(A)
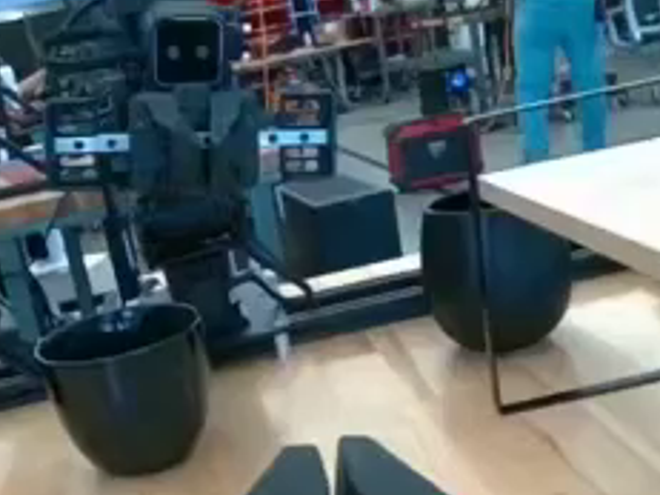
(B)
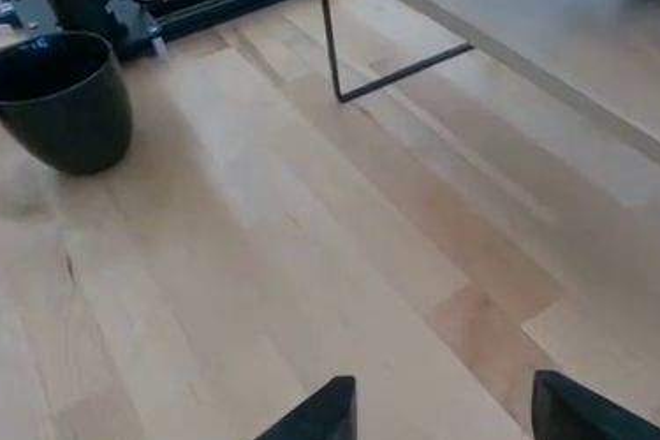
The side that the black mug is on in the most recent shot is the left.
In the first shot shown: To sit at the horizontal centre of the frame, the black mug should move right.
